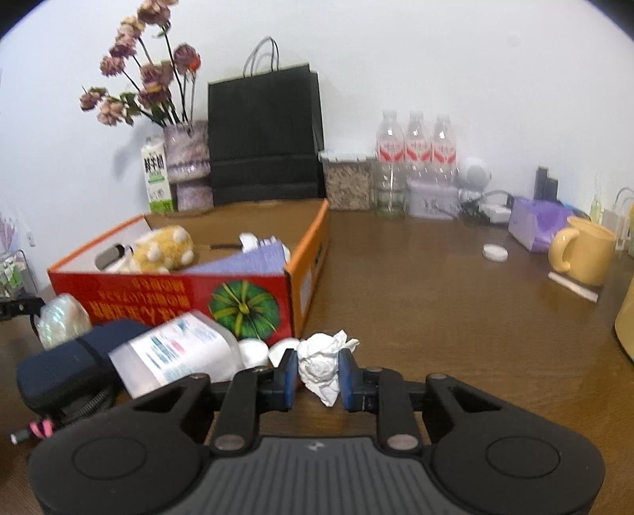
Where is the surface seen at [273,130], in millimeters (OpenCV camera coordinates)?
(-95, -329, 558)

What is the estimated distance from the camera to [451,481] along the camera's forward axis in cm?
4.1

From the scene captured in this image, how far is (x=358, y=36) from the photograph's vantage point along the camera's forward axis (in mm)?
505

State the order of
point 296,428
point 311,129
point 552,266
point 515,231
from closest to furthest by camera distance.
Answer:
1. point 296,428
2. point 552,266
3. point 515,231
4. point 311,129

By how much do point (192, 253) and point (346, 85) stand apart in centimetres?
52.6

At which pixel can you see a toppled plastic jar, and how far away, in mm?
(178, 352), 176 mm

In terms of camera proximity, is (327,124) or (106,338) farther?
(327,124)

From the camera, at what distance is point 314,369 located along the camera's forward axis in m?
0.139

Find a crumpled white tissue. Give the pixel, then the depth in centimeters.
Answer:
[318, 364], 13.9 centimeters

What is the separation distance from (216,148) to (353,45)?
41.2cm

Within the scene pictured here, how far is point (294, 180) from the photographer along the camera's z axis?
600 mm

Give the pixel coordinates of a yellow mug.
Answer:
(586, 253)

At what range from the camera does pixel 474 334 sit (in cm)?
24.0

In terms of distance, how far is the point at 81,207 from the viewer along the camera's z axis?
2.859 ft

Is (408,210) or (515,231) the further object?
(408,210)

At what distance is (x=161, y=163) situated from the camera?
2.130ft

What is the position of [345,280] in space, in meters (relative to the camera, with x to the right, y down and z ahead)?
(0.032, -0.006, 0.343)

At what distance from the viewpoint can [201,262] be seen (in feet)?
1.344

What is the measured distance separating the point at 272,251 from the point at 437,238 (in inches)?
10.82

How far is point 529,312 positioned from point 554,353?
0.221ft
